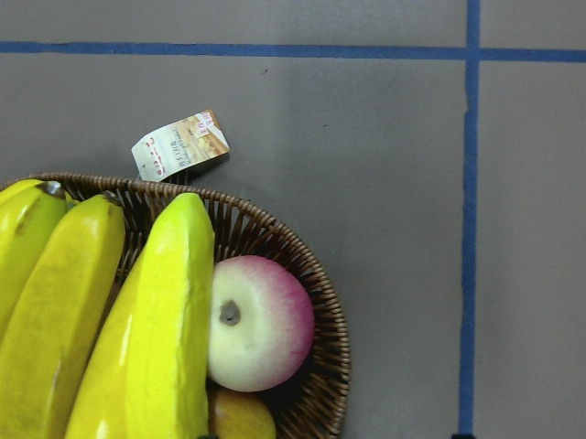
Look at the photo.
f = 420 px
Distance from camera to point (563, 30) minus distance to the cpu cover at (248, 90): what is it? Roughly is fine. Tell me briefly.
I can't see the cpu cover here.
Where in the image do you see a pink-white apple, and how far from the camera (in meters)?
(261, 326), 0.23 m
Depth estimate for point (94, 226), please. Roughly is fine. Use a full sentence.
As far as I can tell, point (94, 226) is 0.24 m from the camera.
Is point (190, 94) in excess of 0.67 m from the lens?
No
